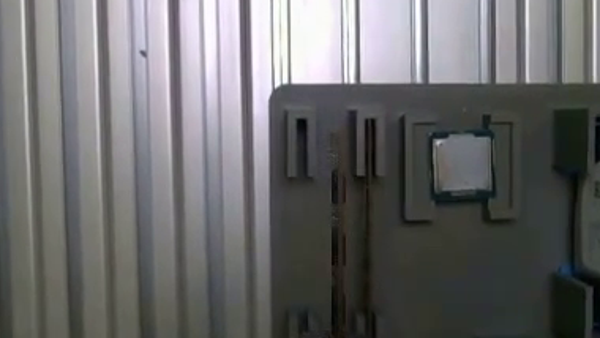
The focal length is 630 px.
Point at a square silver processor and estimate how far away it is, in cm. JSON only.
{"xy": [460, 155], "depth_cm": 33.6}
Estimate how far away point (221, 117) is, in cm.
34.8
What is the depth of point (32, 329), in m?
0.347
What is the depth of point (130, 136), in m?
0.346
